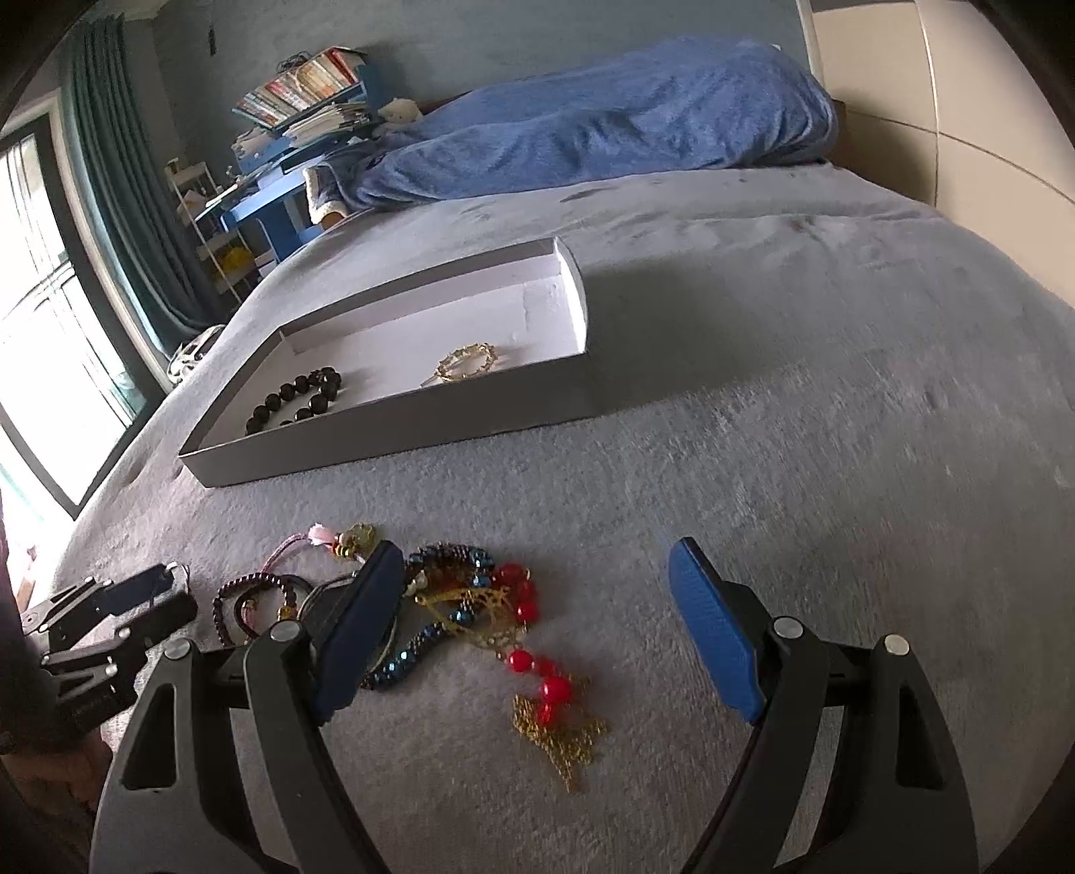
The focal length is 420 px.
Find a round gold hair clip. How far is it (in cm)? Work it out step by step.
Position in the image: (453, 365)
Edge pixels: (434, 371), (496, 354)
Size in pixels = √((496 − 434)² + (371 − 354)²) = 64 px
Actual size ≈ 4.1 cm
Depth = focal length × actual size / size in pixels = 420 × 4.1 / 64 = 26.9 cm
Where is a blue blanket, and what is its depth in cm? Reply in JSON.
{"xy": [692, 101], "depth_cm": 65.8}
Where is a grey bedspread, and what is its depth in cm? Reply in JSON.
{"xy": [838, 390], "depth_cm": 17.1}
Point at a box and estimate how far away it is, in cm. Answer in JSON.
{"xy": [517, 298], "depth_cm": 31.4}
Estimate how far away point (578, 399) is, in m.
0.192
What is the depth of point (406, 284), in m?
0.335
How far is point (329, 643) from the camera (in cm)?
6.8
